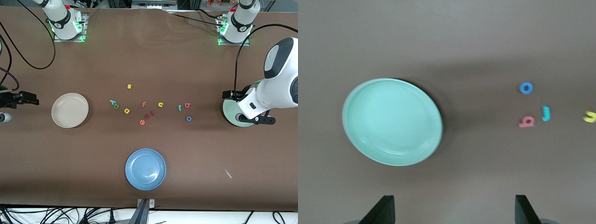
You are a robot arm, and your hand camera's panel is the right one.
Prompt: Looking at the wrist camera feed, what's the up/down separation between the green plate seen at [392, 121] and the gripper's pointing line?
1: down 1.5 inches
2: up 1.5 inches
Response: 2: up 1.5 inches

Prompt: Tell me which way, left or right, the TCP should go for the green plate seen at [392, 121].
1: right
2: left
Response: 2: left

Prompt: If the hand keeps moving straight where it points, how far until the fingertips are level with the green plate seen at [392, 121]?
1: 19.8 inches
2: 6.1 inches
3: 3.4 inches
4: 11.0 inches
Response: 4: 11.0 inches

